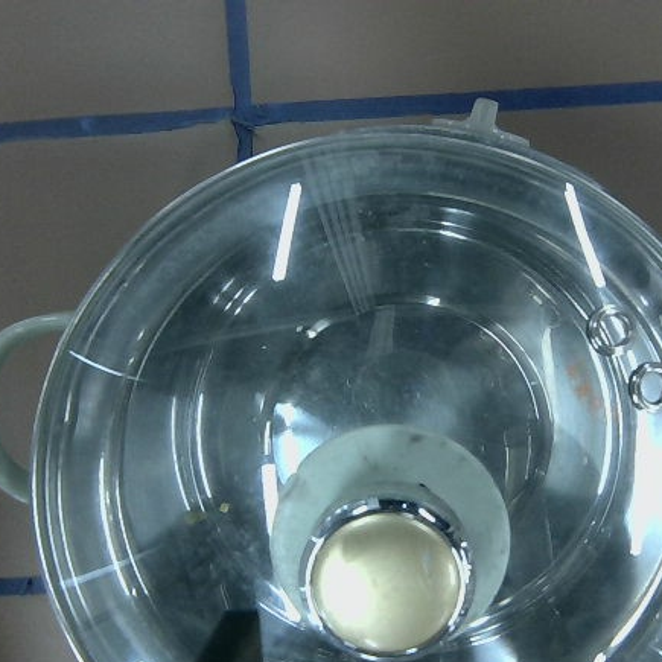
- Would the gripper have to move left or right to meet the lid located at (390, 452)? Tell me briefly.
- For the lid located at (390, 452), it's left.
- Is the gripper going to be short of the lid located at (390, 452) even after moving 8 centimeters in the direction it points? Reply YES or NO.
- NO
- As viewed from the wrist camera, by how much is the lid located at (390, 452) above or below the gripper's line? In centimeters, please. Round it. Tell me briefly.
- 3 centimeters up in the tool frame.
